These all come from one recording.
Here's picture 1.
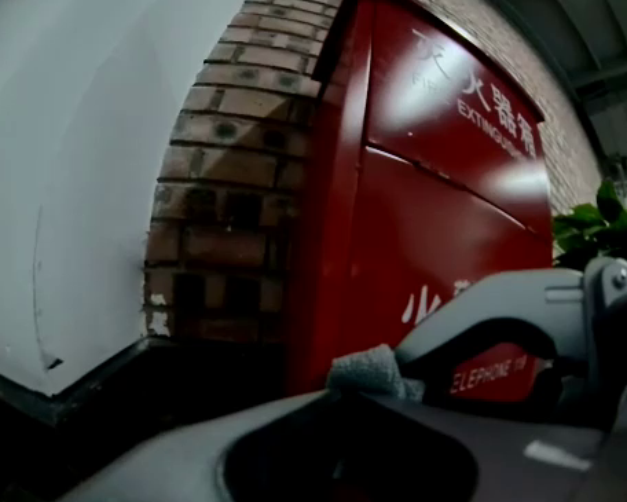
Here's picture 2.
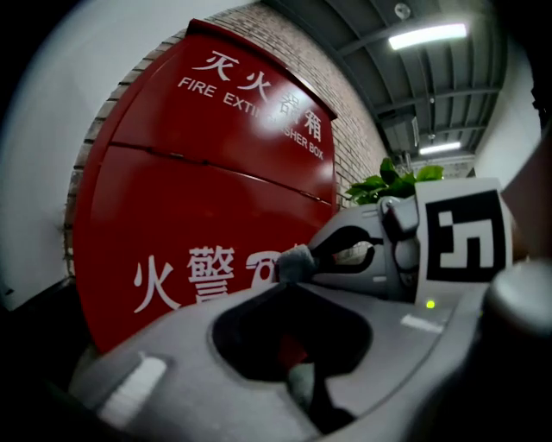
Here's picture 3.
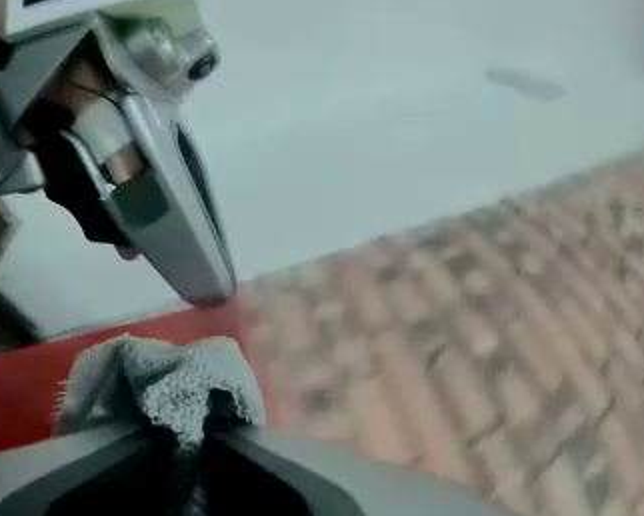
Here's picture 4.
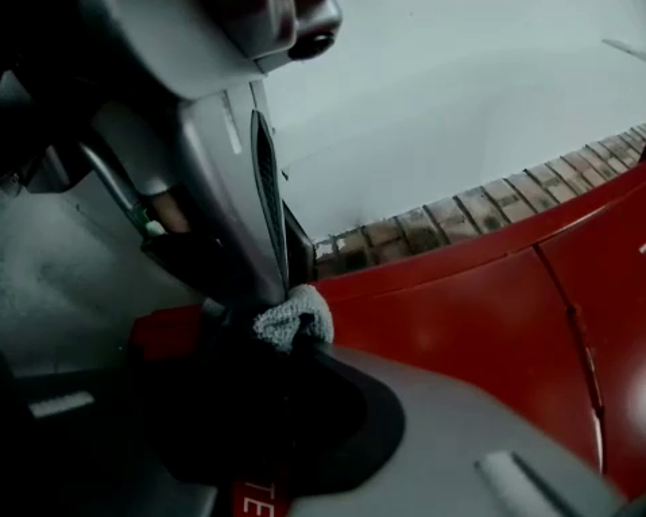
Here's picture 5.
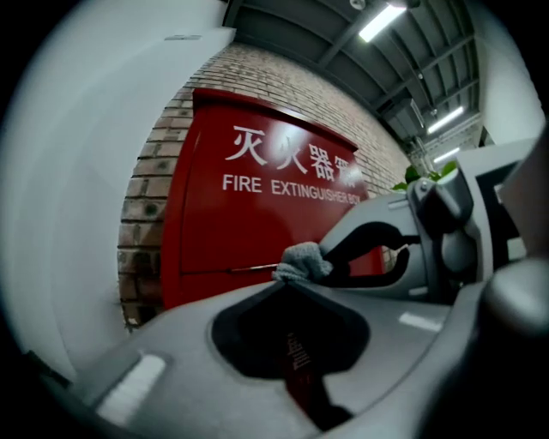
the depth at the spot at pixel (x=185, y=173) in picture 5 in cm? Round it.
The spot at pixel (x=185, y=173) in picture 5 sits 11 cm from the camera.
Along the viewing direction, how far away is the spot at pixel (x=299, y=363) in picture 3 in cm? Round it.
The spot at pixel (x=299, y=363) in picture 3 lies at roughly 42 cm from the camera.
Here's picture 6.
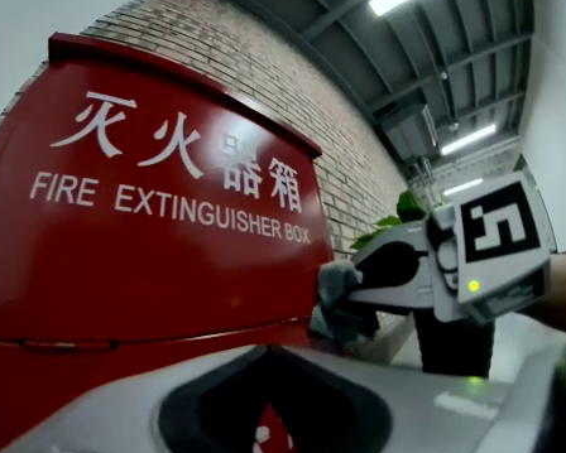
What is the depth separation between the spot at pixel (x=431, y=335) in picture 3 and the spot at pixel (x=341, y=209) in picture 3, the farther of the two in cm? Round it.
The depth offset of the spot at pixel (x=341, y=209) in picture 3 relative to the spot at pixel (x=431, y=335) in picture 3 is 12 cm.
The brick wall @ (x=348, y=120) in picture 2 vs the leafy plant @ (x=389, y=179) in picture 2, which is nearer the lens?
The nearer to the camera, of the brick wall @ (x=348, y=120) in picture 2 and the leafy plant @ (x=389, y=179) in picture 2, is the leafy plant.
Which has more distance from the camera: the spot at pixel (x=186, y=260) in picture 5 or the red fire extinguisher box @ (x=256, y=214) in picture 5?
Of the red fire extinguisher box @ (x=256, y=214) in picture 5 and the spot at pixel (x=186, y=260) in picture 5, the one with the larger depth is the red fire extinguisher box @ (x=256, y=214) in picture 5.
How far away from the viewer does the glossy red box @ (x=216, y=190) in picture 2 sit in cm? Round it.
The z-distance from the camera to the glossy red box @ (x=216, y=190) in picture 2 is 11 cm.
